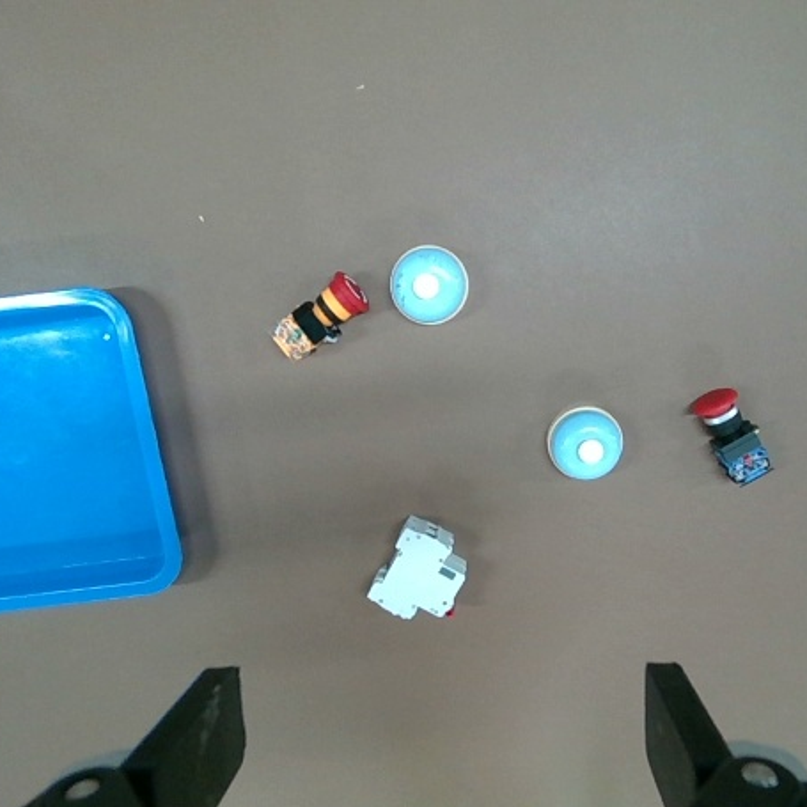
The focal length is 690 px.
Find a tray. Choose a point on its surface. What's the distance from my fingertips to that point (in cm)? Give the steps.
Where the fingertips would meet: pixel (443, 678), depth ~ 16.4 cm
Tray: pixel (45, 509), depth ~ 60.9 cm
Ahead = object depth - fingertip depth = 60.9 - 16.4 = 44.5 cm
Right of the fingertips ~ -38.6 cm
Down from the fingertips ~ 1.3 cm
Total distance = sqrt(ahead**2 + right**2 + down**2) = sqrt(44.5**2 + (-38.6)**2 + 1.3**2) = 58.9 cm
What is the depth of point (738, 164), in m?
0.548
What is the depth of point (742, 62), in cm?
53.3
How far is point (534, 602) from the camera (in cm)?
62.7
